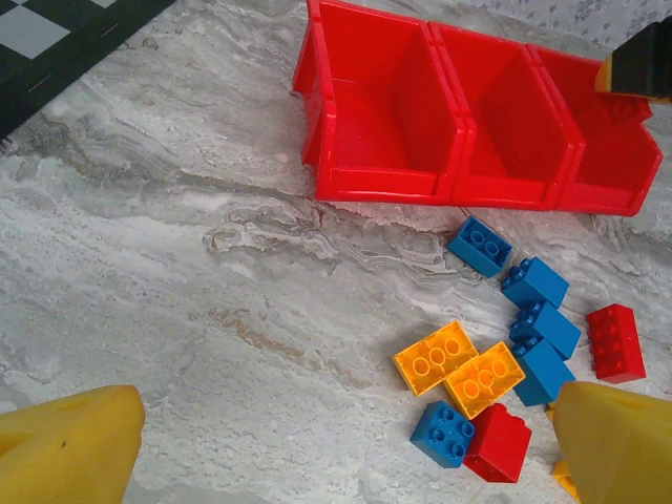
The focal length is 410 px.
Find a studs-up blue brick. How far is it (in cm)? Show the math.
Position in the image: (444, 435)
Endpoints: (429, 456), (459, 413)
Size in the image = sqrt((459 - 429)^2 + (456 - 413)^2) = 52 px
Physical size: about 3.5 cm
Distance from the camera = focal length * physical size / size in the image = 410 * 3.5 / 52 = 27.6 cm
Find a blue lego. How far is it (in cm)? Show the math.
Position in the image: (530, 282)
Endpoints: (511, 268), (558, 307)
Size in the image = sqrt((558 - 511)^2 + (307 - 268)^2) = 61 px
Physical size: about 5.0 cm
Distance from the camera = focal length * physical size / size in the image = 410 * 5.0 / 61 = 33.6 cm
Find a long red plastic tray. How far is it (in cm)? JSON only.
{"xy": [427, 112], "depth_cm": 37.2}
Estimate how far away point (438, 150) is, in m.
0.354
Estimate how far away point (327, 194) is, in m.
0.322
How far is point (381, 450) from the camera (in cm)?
27.8
